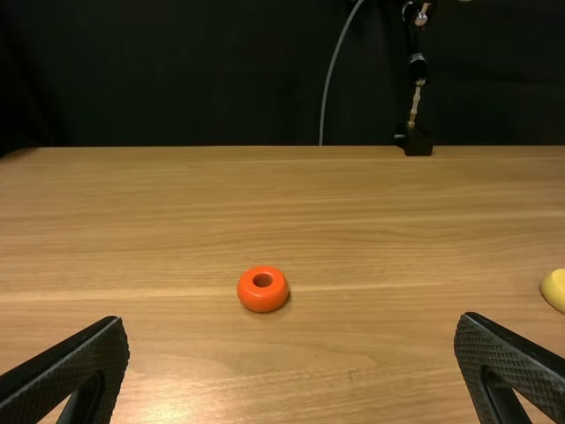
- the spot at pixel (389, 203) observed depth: 0.45 m
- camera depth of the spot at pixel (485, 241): 0.38 m
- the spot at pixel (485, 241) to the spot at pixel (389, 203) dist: 0.12 m
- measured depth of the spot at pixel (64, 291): 0.30 m
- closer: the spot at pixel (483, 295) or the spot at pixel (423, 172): the spot at pixel (483, 295)
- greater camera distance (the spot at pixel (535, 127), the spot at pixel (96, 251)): the spot at pixel (535, 127)
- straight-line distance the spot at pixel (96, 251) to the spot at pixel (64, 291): 0.06 m
